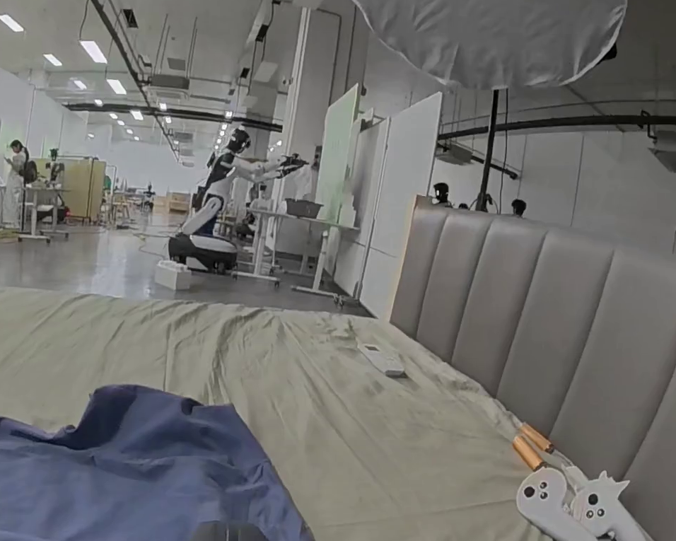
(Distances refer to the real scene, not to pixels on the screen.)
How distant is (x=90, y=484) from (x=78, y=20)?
25.683ft

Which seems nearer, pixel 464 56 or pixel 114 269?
pixel 464 56

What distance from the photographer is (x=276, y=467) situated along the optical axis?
0.385m

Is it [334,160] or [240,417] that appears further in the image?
[334,160]

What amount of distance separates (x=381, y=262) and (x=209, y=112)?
5.534 m

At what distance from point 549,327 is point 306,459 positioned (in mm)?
487

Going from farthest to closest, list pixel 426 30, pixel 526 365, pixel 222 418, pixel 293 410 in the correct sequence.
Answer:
pixel 426 30, pixel 526 365, pixel 293 410, pixel 222 418

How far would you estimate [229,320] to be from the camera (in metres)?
0.867

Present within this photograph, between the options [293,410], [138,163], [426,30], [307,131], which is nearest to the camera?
[293,410]

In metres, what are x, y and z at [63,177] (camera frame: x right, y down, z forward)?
(-4.558, -1.865, 5.776)

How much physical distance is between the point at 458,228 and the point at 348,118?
344.8 cm

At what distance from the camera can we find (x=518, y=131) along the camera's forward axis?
8133 millimetres

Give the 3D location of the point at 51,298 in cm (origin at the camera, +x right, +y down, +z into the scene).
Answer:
(-64.6, 4.0, 75.3)

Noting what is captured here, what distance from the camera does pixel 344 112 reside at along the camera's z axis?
4.163m

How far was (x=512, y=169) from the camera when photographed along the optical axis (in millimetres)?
8586

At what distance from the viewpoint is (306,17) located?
5.717 meters

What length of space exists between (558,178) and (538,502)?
28.385 feet

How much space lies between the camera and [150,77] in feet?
22.041

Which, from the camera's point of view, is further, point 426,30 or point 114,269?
point 114,269

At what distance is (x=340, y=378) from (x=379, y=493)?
298 mm

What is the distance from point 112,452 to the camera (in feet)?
1.042

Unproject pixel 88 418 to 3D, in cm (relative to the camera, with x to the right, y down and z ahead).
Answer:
(-24.6, 14.3, 32.5)

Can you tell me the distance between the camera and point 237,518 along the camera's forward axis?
0.291 m
